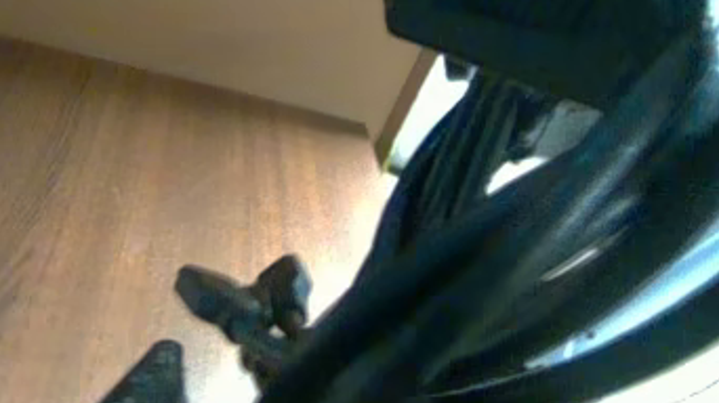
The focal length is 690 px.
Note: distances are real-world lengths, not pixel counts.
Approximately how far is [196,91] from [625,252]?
85.7cm

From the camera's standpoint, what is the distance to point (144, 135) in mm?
776

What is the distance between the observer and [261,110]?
0.92 m

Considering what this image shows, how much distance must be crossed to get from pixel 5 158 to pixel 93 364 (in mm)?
266

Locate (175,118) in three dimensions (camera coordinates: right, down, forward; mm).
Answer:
(-229, -103, 827)

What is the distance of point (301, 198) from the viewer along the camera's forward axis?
0.80 m

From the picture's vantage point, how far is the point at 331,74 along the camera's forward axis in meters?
0.93

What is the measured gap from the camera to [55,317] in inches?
21.48

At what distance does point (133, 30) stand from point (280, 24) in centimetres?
19.4

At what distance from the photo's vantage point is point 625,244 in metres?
0.09

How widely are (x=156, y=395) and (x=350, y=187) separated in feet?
2.56

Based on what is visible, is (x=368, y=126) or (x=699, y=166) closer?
(x=699, y=166)

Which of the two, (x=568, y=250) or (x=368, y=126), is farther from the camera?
(x=368, y=126)

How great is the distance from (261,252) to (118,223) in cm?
14.6

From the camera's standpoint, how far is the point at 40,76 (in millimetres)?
794

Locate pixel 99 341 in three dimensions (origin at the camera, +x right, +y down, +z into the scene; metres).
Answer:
(-0.211, 0.114, 0.547)

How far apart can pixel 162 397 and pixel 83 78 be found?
834 millimetres

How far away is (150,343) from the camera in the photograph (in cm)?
56.5

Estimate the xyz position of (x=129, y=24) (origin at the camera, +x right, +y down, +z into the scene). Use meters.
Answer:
(-0.300, -0.231, 0.849)

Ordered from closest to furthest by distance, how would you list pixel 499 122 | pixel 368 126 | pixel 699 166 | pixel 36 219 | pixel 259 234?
pixel 699 166 < pixel 499 122 < pixel 36 219 < pixel 259 234 < pixel 368 126

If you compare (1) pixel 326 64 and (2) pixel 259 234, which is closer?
(2) pixel 259 234

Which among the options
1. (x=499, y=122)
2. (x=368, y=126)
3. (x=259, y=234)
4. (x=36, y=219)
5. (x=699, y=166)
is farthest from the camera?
(x=368, y=126)

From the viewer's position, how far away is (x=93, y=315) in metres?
0.56
